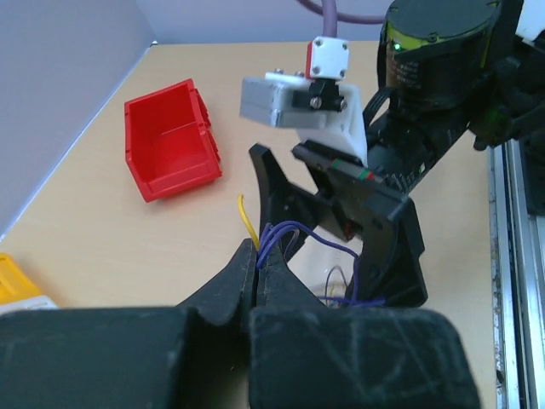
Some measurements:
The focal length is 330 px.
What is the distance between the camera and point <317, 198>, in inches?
10.2

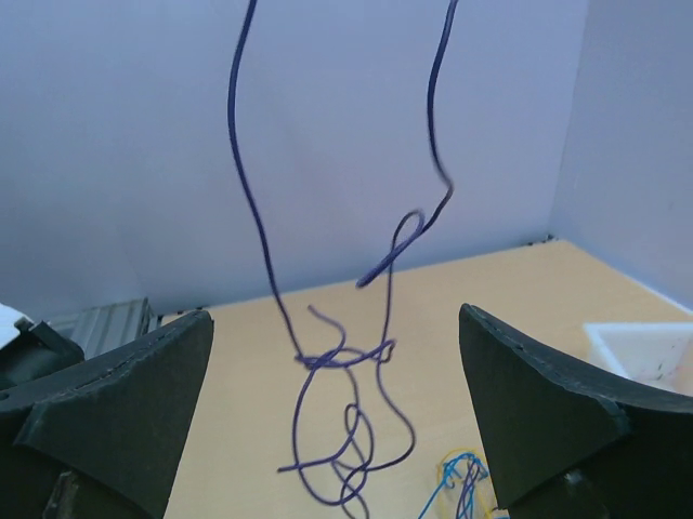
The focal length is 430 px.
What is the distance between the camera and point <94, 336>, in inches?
23.5

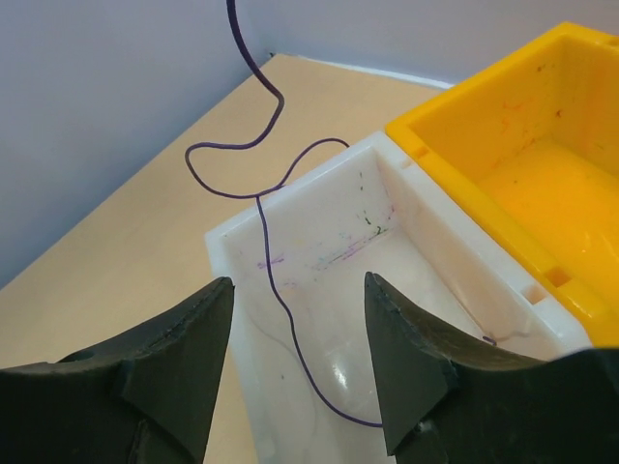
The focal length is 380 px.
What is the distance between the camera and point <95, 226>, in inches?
17.0

